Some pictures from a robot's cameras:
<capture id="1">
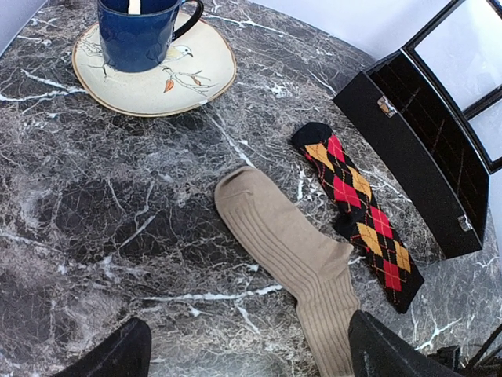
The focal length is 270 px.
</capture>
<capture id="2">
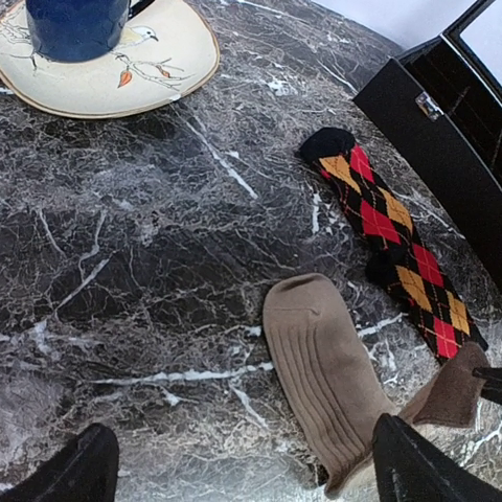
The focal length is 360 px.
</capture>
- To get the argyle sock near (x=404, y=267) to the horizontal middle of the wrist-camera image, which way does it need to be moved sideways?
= left
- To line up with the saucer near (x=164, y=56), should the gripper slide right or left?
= left
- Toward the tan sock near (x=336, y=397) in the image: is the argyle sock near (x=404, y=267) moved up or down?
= down
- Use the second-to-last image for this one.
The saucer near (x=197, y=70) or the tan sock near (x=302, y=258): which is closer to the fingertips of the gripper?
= tan sock
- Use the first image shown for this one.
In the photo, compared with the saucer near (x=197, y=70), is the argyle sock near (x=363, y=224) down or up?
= down
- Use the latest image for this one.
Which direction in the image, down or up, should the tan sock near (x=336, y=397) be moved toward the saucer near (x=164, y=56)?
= up
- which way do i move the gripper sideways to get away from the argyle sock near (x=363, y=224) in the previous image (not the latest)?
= left
